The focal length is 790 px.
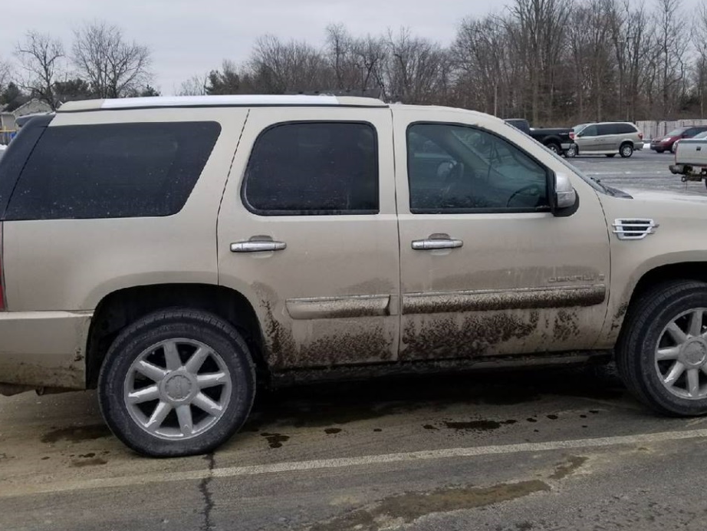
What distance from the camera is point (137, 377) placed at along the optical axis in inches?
164

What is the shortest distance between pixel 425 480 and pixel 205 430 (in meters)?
1.20

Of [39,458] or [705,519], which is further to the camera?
[39,458]

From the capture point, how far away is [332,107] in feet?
14.3

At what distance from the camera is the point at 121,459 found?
14.0 ft

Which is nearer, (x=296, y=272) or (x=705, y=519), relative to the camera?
(x=705, y=519)

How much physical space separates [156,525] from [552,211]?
2.56 metres

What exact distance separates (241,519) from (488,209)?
2052mm

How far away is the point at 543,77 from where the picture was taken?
7312cm

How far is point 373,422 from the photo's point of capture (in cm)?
472

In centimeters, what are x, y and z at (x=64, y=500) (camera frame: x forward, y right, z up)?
(381, -137, -112)

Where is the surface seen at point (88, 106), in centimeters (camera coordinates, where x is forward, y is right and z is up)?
(426, -142, 86)

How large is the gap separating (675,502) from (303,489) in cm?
174

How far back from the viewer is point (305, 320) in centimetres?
418

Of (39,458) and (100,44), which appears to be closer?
(39,458)

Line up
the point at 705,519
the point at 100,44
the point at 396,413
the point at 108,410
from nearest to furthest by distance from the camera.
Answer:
the point at 705,519 → the point at 108,410 → the point at 396,413 → the point at 100,44

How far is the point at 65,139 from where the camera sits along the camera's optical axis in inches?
164

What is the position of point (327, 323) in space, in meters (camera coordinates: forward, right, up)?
(4.19, -0.14, -0.31)

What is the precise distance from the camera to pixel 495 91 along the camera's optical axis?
7359 centimetres

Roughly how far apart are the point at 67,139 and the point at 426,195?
1922 millimetres

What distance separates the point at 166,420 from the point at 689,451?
2799 millimetres

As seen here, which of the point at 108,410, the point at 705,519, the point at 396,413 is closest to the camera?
the point at 705,519

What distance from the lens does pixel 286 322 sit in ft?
13.7
